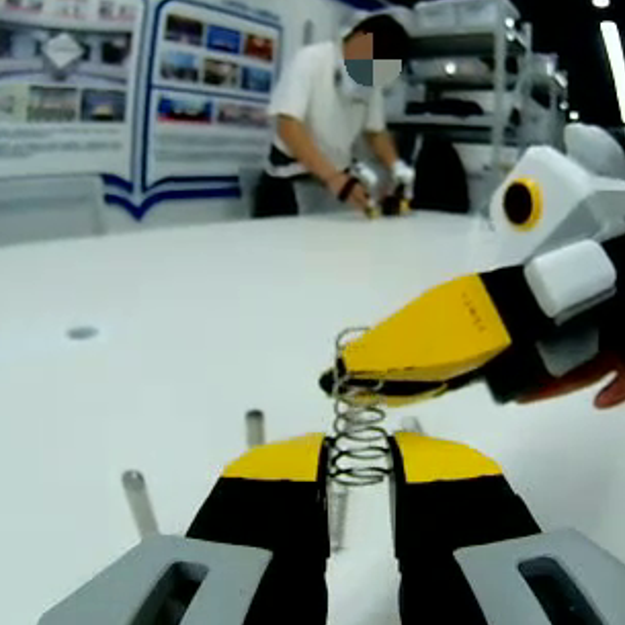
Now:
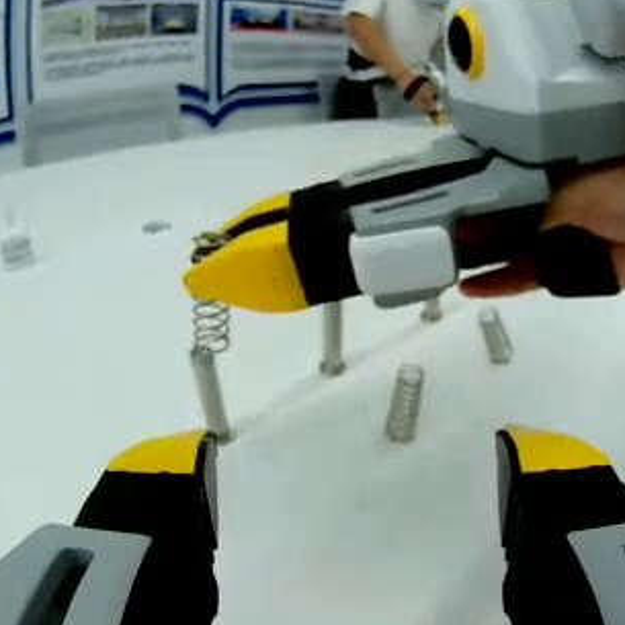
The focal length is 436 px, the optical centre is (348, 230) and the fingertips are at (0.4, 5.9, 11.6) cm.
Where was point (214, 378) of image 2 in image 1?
[146, 502]
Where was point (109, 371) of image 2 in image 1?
[46, 486]
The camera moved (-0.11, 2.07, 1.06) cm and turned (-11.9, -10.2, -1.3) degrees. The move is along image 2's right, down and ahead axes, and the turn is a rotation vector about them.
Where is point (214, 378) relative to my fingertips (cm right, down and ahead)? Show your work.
Same point in image 1: (146, 502)
Lens distortion: too large to triangulate
Depth by eye ≈ 18.7 cm
Right of the camera ≈ -6.2 cm
Down from the camera ≈ 6.8 cm
From the fingertips = (right, down, depth) − fingertips = (-6.2, 6.8, 18.7) − (0.4, 5.9, 11.6) = (-6.6, 0.9, 7.1) cm
Is that point where the fingertips would close? no
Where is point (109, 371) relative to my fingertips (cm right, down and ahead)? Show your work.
Same point in image 1: (46, 486)
Lens distortion: too large to triangulate
Depth by eye ≈ 24.4 cm
Right of the camera ≈ -15.7 cm
Down from the camera ≈ 9.3 cm
From the fingertips = (right, down, depth) − fingertips = (-15.7, 9.3, 24.4) − (0.4, 5.9, 11.6) = (-16.1, 3.4, 12.8) cm
Is that point where the fingertips would close? no
